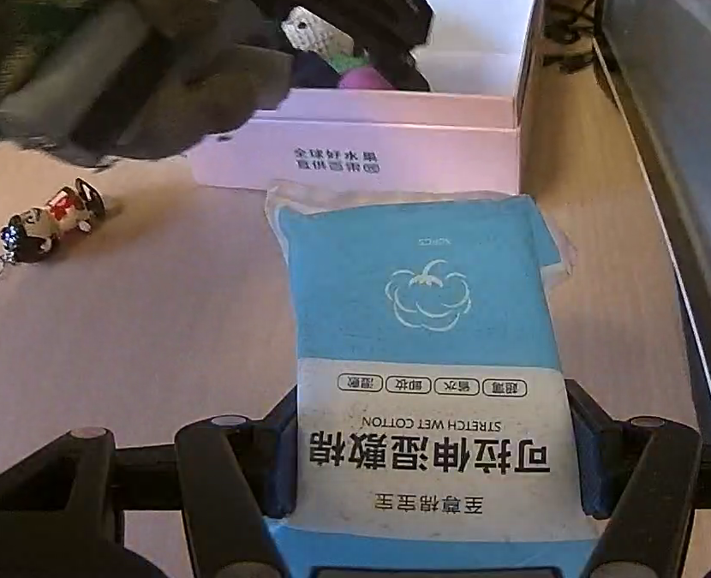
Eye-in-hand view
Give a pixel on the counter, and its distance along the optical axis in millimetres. 102,348, 313 mm
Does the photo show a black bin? no
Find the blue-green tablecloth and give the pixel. not found
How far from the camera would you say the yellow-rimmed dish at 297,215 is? not visible
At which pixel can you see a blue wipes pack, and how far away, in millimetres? 427,313, 118 mm
